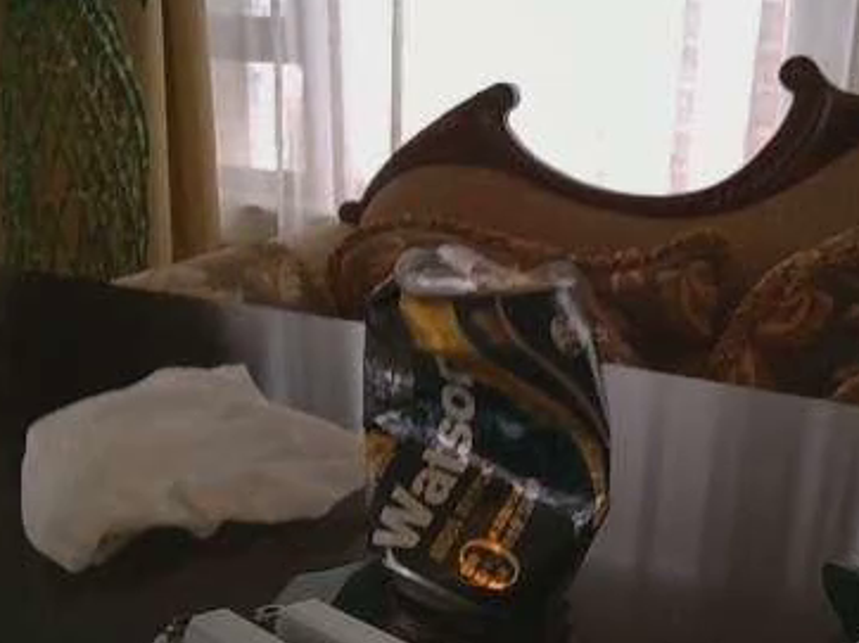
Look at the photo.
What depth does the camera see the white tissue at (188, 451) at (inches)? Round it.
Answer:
Approximately 12 in.
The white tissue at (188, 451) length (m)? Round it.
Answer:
Approximately 0.10 m.
